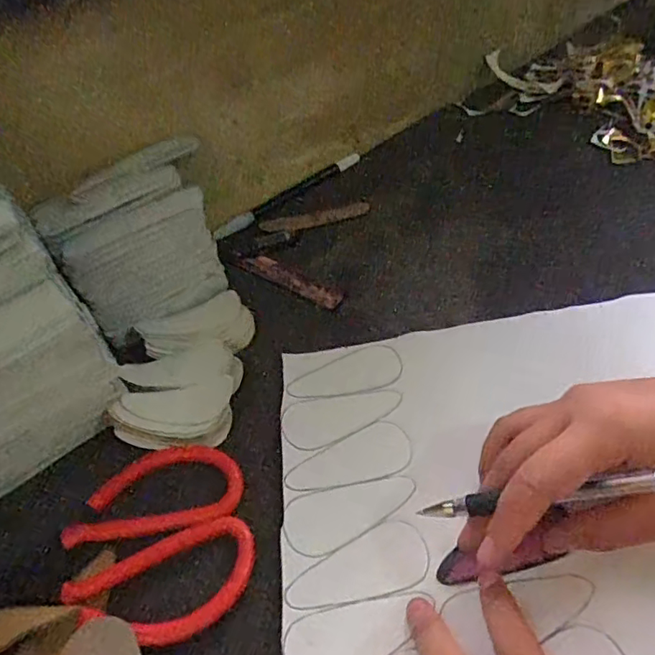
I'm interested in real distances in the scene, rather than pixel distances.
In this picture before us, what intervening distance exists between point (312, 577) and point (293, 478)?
5.2 cm

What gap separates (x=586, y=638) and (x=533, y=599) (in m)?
0.03

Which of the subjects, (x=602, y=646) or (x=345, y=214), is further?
(x=345, y=214)

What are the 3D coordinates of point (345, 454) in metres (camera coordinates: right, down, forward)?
(0.010, 0.071, 0.304)

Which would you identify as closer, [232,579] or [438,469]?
[232,579]

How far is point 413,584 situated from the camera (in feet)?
0.85

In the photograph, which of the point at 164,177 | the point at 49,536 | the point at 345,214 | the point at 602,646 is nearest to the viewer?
the point at 602,646

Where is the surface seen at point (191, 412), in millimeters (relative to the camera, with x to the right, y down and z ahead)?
(-82, 51, 326)

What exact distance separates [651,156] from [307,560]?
40.1 cm

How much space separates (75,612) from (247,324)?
0.19 meters

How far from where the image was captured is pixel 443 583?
257 millimetres

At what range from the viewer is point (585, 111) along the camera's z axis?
457mm

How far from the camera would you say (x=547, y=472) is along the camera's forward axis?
226 mm

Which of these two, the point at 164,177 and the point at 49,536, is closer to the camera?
the point at 49,536

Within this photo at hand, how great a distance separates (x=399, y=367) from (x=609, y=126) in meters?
0.29

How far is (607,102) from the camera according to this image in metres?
0.46

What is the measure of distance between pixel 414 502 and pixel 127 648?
15.1 cm

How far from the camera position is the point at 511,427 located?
10.63 inches

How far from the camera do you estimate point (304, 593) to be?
0.846 feet

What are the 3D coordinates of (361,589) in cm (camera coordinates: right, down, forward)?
(1.6, 12.5, 25.9)

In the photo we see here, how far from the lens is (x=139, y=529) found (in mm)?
287

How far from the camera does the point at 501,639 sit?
22.1 cm

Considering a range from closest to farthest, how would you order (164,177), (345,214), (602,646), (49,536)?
(602,646) → (49,536) → (164,177) → (345,214)
